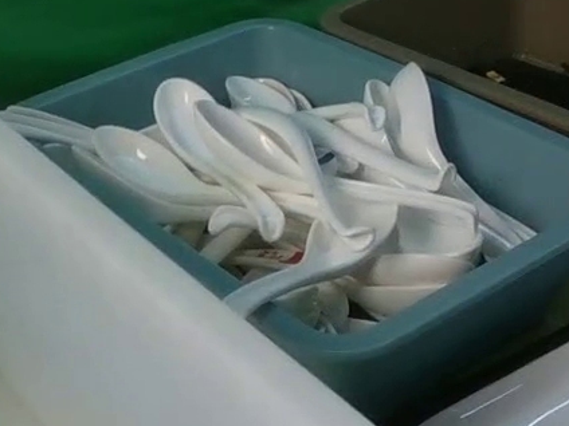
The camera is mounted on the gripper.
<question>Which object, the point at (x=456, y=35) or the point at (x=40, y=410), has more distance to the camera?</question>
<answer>the point at (x=456, y=35)</answer>
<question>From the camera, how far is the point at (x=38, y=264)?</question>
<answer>546 millimetres</answer>
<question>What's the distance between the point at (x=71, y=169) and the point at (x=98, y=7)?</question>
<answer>138 millimetres</answer>
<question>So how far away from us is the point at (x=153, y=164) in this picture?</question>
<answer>681 millimetres</answer>
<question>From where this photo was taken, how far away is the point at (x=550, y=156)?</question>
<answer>674 millimetres</answer>
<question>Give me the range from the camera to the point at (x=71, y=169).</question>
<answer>664 millimetres</answer>
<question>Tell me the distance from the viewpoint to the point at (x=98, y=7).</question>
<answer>754 millimetres</answer>
